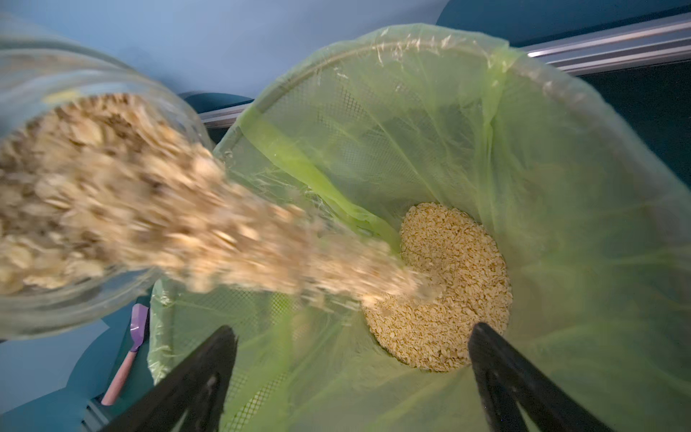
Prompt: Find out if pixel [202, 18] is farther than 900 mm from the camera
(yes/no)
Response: No

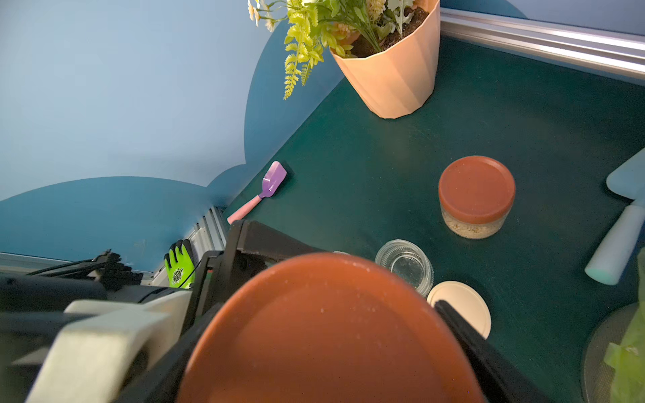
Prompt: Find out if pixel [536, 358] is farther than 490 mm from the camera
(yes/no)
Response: No

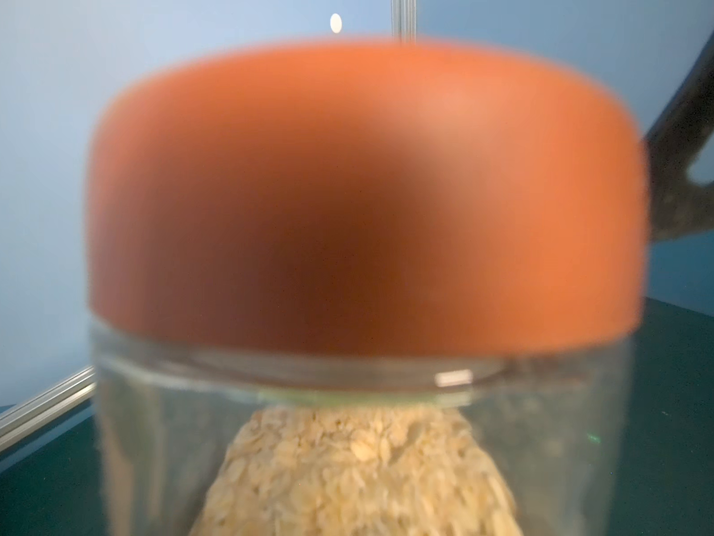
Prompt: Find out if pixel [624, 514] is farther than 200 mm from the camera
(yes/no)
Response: Yes

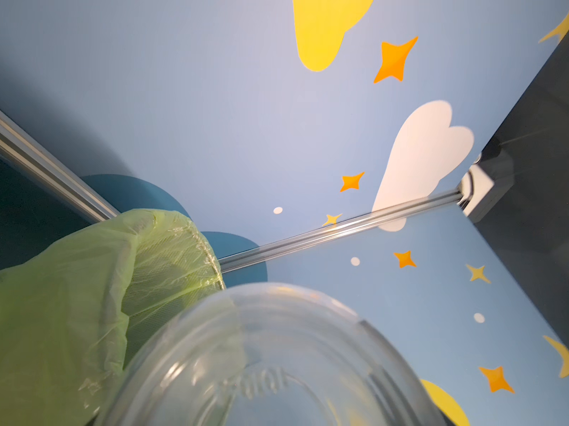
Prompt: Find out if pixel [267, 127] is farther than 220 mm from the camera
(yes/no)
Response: Yes

